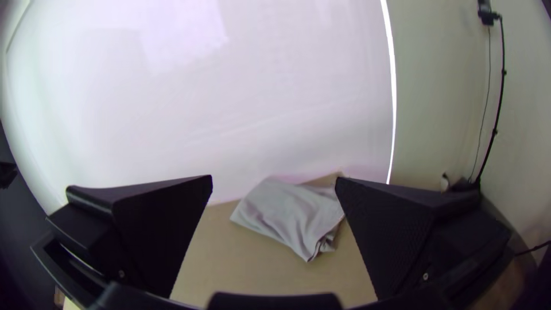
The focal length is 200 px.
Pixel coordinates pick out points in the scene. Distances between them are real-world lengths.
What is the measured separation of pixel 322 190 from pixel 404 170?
480 millimetres

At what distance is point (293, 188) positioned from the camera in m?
0.611

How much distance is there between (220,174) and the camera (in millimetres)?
625

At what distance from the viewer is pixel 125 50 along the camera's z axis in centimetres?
41.7

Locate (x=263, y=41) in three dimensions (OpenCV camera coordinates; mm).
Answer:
(-30, -236, 481)

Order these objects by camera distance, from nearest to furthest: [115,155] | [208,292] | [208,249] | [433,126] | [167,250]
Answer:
[167,250], [208,292], [208,249], [115,155], [433,126]

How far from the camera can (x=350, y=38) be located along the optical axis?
50.6 centimetres

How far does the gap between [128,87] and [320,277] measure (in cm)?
71.9

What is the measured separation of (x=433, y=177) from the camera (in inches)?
31.38

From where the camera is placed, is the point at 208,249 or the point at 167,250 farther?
the point at 208,249

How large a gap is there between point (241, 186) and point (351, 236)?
0.395 m

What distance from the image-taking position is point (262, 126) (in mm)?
579

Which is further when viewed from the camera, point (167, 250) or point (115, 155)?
point (115, 155)

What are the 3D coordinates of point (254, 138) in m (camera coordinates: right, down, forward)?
(-0.060, 0.021, 0.591)

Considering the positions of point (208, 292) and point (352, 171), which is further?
point (352, 171)

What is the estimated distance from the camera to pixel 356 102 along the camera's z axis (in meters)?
0.595

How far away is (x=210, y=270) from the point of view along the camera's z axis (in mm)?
406

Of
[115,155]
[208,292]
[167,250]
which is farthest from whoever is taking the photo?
[115,155]

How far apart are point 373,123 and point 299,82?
1.042ft

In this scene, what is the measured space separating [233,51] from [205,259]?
573mm

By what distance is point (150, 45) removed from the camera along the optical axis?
0.430 meters

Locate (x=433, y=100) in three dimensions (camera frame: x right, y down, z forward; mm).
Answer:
(664, -127, 622)

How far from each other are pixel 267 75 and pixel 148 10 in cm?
40.1
